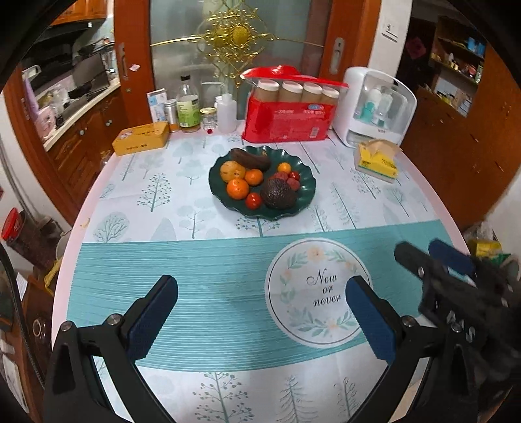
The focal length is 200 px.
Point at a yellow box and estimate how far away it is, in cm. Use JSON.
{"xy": [150, 135], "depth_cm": 49.2}
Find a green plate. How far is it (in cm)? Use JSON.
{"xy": [308, 184], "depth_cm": 44.0}
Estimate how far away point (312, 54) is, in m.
0.513
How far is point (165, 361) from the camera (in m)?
0.218
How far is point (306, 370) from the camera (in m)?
0.228
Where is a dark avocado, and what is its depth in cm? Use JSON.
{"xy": [277, 194], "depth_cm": 36.8}
